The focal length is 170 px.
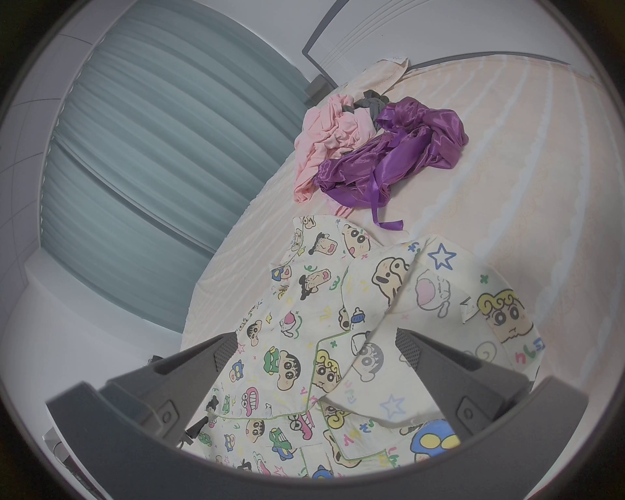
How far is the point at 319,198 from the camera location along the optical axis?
399 millimetres

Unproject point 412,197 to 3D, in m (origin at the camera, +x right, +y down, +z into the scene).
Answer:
(0.142, -0.074, 0.209)

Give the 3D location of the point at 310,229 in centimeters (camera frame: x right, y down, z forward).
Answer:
(-0.1, -4.2, 32.7)

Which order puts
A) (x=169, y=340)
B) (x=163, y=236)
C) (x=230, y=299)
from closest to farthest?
(x=230, y=299), (x=163, y=236), (x=169, y=340)

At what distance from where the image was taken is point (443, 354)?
5.0 cm

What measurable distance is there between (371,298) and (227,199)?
4.827 feet

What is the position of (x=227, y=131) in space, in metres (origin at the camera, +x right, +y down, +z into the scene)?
(-0.649, -0.919, 1.041)

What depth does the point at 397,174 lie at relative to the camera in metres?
0.209

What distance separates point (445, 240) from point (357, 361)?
16.1 centimetres

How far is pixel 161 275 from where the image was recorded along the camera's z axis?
4.641 feet

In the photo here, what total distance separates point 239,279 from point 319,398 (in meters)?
0.450

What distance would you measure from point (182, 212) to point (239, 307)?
4.334 feet

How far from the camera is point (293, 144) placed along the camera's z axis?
125.6 centimetres

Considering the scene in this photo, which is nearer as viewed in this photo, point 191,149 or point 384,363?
point 384,363

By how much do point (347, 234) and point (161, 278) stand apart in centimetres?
208.7

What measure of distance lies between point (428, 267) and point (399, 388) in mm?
122

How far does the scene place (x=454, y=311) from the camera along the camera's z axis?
11.6 cm

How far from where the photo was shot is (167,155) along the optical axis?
96.3 centimetres

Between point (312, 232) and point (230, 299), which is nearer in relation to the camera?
point (312, 232)

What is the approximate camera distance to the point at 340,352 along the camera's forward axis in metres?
0.172

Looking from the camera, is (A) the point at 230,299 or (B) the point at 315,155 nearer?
(B) the point at 315,155

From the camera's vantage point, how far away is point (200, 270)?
5.060 feet

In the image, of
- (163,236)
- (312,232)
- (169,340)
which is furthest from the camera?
(169,340)
